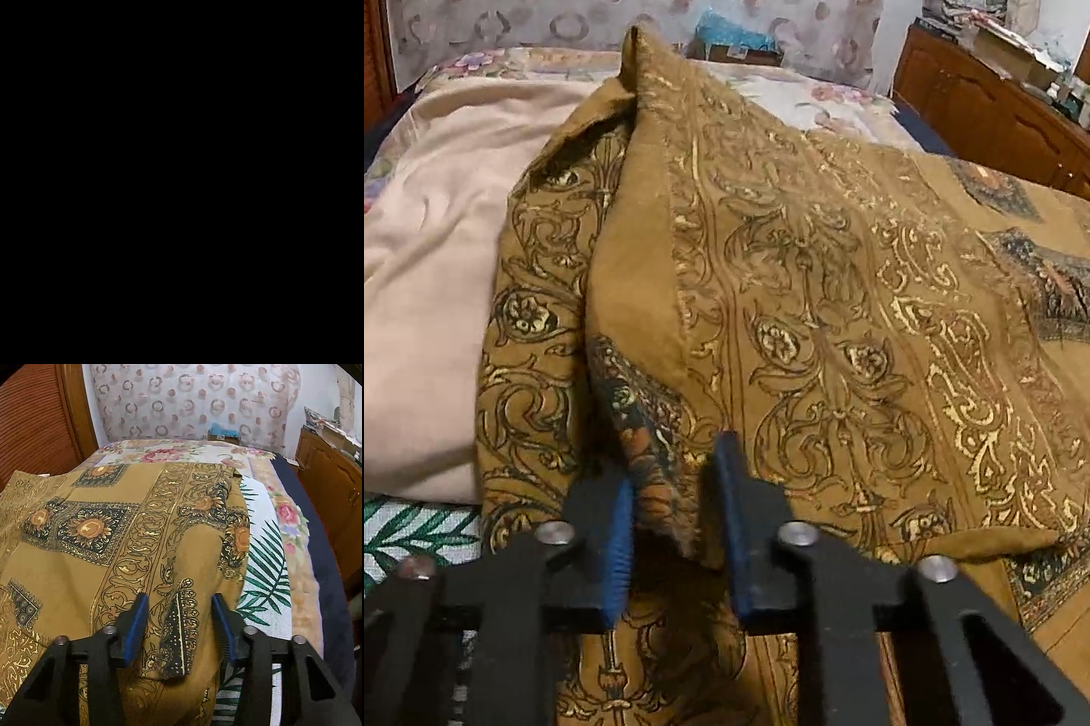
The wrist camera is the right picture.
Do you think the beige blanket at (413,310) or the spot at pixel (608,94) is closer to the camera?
beige blanket at (413,310)
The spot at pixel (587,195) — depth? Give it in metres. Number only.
0.162
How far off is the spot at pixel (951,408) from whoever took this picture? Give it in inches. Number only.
6.9
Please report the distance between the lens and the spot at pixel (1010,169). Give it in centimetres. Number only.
137.6
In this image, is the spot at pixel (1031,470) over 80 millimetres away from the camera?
yes
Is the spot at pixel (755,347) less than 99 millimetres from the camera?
no
